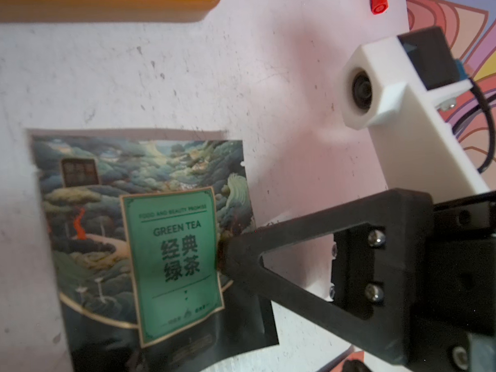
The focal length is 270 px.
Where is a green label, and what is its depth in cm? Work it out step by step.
Pixel: (170, 221)
Edges: (166, 193), (186, 327)
Apparent size = √((186 − 166)² + (327 − 193)²) = 135 px
Real size ≈ 4.9 cm
Distance from the camera = focal length × real size / apparent size = 270 × 4.9 / 135 = 9.8 cm
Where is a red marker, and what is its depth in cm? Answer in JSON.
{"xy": [380, 1], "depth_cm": 30.3}
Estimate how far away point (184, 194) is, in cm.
11.1
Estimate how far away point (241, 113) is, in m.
0.143
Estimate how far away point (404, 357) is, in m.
0.108
